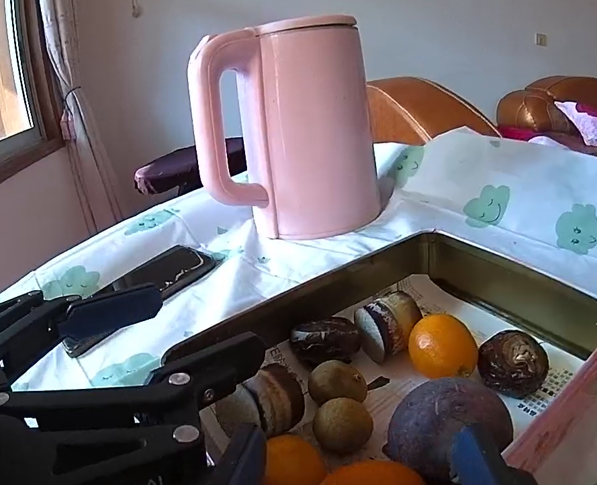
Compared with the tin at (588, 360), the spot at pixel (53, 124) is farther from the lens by 159.1 cm.
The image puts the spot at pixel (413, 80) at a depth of 139.6 cm.
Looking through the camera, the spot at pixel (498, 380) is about 18.2 cm away.
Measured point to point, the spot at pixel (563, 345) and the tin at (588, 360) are 7.8 cm apart.
